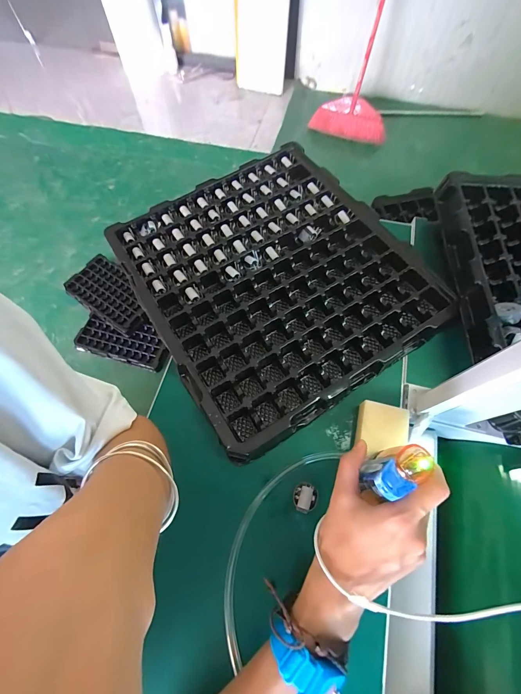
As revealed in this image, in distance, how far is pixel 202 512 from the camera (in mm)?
342

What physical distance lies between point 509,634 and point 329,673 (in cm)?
20.7

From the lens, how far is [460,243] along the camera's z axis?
1.293 feet

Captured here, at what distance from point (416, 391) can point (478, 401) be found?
3.54 inches

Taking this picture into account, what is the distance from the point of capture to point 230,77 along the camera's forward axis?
204.2 centimetres

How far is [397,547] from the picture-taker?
233 millimetres

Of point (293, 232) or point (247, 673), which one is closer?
point (247, 673)

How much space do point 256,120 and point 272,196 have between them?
1840 millimetres

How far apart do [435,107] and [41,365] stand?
2585mm

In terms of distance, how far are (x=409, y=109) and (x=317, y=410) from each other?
2310mm

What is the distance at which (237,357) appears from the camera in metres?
0.389

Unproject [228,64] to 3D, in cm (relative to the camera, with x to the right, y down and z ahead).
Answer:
(-22.4, -196.4, 208.6)

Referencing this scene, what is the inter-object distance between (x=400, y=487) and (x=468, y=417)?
14.3 centimetres

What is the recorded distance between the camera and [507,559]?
1.075 ft

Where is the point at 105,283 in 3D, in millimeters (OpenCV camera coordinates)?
(-670, -274, 1302)

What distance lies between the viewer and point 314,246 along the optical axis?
0.437m

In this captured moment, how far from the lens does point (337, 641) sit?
0.759 feet

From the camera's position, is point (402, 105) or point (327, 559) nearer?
point (327, 559)

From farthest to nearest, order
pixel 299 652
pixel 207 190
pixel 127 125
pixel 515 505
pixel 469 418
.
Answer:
pixel 127 125 → pixel 207 190 → pixel 515 505 → pixel 469 418 → pixel 299 652

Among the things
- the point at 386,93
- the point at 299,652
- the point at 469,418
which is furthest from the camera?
the point at 386,93

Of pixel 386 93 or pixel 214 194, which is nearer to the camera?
pixel 214 194

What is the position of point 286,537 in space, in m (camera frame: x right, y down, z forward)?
(0.027, 0.199, 0.314)

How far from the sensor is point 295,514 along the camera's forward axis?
322mm
